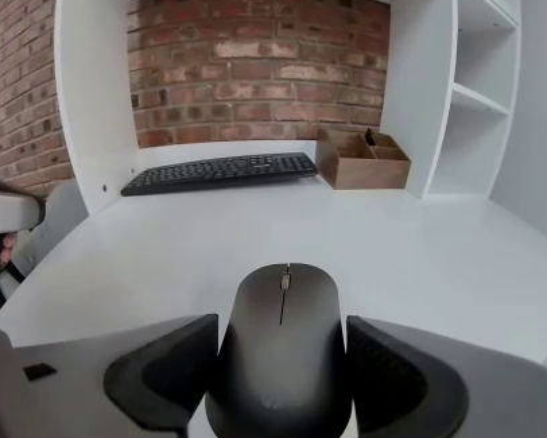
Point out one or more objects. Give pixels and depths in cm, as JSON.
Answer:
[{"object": "black computer mouse", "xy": [282, 360], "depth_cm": 7.3}]

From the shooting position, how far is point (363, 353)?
0.07 metres

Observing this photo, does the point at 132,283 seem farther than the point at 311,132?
No

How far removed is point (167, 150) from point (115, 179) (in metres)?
0.17

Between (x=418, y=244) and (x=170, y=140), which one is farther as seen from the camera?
(x=170, y=140)

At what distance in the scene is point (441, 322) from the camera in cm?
15.5

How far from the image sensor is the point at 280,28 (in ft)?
1.45

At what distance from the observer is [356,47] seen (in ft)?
1.56

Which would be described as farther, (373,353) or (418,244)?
(418,244)

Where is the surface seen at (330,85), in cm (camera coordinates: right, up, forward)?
(16.8, 40.0, 53.3)

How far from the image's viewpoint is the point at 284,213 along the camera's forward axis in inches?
13.51

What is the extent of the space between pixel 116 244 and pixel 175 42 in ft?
1.81

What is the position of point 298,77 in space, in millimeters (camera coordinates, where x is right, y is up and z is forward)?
(69, 409, 516)

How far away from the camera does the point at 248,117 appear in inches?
22.15

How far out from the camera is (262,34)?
447 mm

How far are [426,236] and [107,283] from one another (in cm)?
45.1

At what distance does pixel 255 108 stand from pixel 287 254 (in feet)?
1.57

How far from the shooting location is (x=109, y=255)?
0.24m
